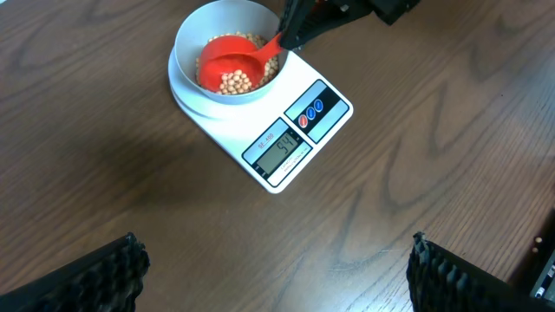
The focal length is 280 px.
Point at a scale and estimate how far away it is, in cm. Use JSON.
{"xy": [272, 131], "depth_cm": 33.7}
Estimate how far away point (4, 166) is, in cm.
32.9
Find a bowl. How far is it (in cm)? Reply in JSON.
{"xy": [226, 16], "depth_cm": 32.5}
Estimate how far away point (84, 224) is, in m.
0.316
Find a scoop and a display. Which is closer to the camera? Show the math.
Scoop: at (230, 55), depth: about 26.5 cm
Display: at (286, 144), depth: about 33.7 cm
Comparison: 26.5 < 33.7
Closer to the camera: scoop
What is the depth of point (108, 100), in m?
0.360
